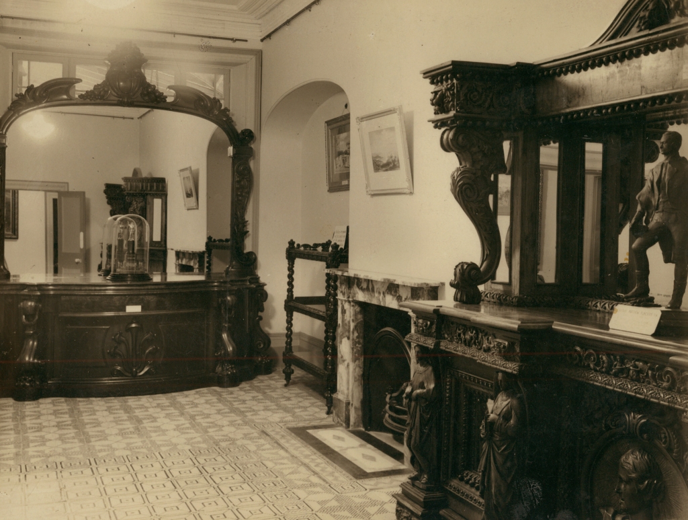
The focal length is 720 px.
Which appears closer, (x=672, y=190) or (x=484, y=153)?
(x=672, y=190)

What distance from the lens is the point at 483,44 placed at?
12.6ft

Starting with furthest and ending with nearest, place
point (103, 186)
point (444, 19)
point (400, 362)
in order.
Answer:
point (103, 186) > point (400, 362) > point (444, 19)

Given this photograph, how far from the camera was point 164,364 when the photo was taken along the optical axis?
6.54 metres

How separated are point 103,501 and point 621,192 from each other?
9.84 ft

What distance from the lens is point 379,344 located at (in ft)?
16.9

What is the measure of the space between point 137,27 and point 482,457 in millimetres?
5797

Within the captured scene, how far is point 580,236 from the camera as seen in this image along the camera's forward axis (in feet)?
10.2

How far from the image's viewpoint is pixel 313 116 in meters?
7.41

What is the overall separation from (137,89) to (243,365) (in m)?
2.82

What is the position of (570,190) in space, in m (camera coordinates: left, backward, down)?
(-0.98, -3.10, -0.30)

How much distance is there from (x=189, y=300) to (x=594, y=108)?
465 centimetres

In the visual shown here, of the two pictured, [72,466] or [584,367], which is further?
[72,466]

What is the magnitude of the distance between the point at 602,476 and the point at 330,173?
481cm

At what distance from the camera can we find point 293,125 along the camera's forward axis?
748 centimetres

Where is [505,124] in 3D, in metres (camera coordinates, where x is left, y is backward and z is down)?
(-0.73, -3.23, -0.61)

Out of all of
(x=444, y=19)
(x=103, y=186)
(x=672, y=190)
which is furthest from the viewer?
(x=103, y=186)

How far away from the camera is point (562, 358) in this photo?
8.54 ft

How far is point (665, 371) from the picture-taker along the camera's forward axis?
6.98 ft

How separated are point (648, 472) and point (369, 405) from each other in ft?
10.4

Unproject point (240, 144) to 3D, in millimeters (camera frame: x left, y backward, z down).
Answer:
(1049, -7246, -1162)

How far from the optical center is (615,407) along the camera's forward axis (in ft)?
7.99

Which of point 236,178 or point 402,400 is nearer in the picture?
point 402,400
